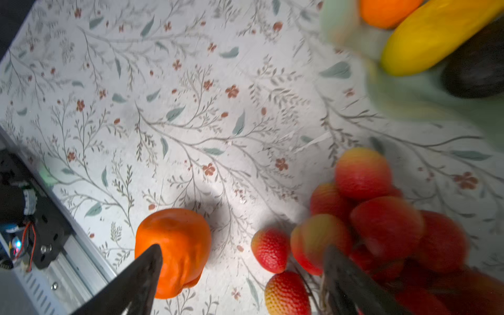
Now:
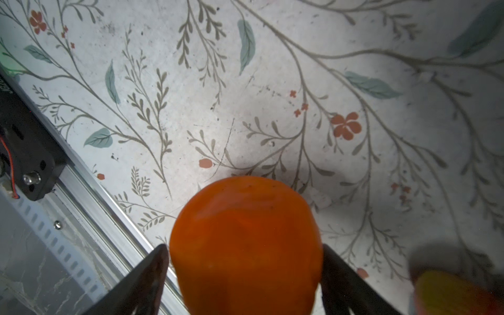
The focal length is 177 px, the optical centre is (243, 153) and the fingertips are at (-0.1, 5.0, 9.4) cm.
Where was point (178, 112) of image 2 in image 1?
[137, 183]
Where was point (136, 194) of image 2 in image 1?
[113, 240]
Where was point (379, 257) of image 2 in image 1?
[243, 234]
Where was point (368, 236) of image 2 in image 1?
[235, 222]
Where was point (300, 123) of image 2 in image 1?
[191, 173]
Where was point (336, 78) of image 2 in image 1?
[200, 151]
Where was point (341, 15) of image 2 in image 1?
[196, 129]
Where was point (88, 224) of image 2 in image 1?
[77, 280]
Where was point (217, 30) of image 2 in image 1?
[152, 143]
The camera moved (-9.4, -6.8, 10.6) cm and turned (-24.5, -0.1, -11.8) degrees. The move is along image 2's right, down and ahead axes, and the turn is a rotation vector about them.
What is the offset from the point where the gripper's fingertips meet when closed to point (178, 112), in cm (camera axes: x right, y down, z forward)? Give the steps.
Same point in image 1: (137, 183)
Lens distortion: small
With the camera's turn undone = (137, 183) rotated by (24.5, 0.1, 11.8) degrees = (136, 83)
Parallax in x = 136 − 178 = -42 px
Pixels from centre = 136 − 243 = -107 px
Depth = (focal length × move right − pixels from centre × move ahead) / parallax = (177 × (-9.4) − (-107) × 10.6) / (-42) = (-1663.8 − (-1134.2)) / (-42) = -529.6 / (-42) = 12.6 cm
Right of the camera ≈ -4.6 cm
Down from the camera ≈ -2.7 cm
From the fingertips = (right, down, depth) − fingertips = (-4.6, -2.7, 12.6) − (-0.1, 5.0, 9.4) = (-4.5, -7.7, 3.2) cm
Between the fingers? no
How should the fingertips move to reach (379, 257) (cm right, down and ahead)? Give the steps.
Same point in image 1: (243, 234)
Lens distortion: small
With the camera's turn undone = (243, 234) rotated by (24.5, 0.1, 11.8) degrees = (236, 152)
Parallax in x = 236 − 379 = -143 px
Pixels from centre = 236 − 243 = -7 px
Depth = (focal length × move right − pixels from centre × move ahead) / parallax = (177 × (-9.4) − (-7) × 10.6) / (-143) = (-1663.8 − (-74.2)) / (-143) = -1589.6 / (-143) = 11.1 cm
Right of the camera ≈ 8.5 cm
Down from the camera ≈ 6.1 cm
From the fingertips = (right, down, depth) − fingertips = (8.5, 6.1, 11.1) − (-0.1, 5.0, 9.4) = (8.6, 1.1, 1.7) cm
Between the fingers? no
